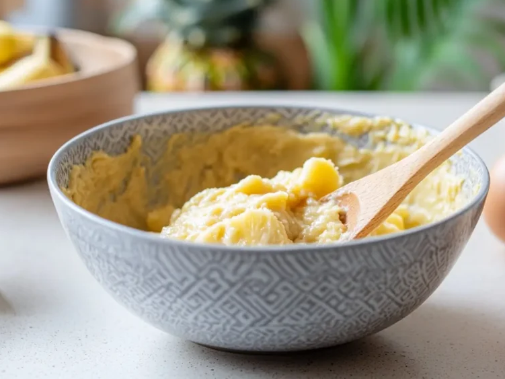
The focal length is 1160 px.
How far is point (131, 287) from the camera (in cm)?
49.7
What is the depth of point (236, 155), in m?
0.657
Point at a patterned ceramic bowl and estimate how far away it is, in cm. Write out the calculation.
Pixel: (258, 276)
Edges: (65, 227), (437, 283)
Span in pixels = sqrt((437 - 65)^2 + (283 - 227)^2) = 376 px
True span: about 16.0 cm
Distance = focal length * true span / span in pixels = 1160 * 16.0 / 376 = 49.4 cm
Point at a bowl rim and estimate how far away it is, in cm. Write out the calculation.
Pixel: (250, 249)
Edges: (47, 180), (485, 197)
Span in pixels = sqrt((485 - 47)^2 + (197 - 180)^2) = 438 px
True span: about 19.0 cm
Distance = focal length * true span / span in pixels = 1160 * 19.0 / 438 = 50.3 cm
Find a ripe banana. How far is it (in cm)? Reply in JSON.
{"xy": [15, 71], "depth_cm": 79.4}
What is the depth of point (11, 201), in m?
0.717
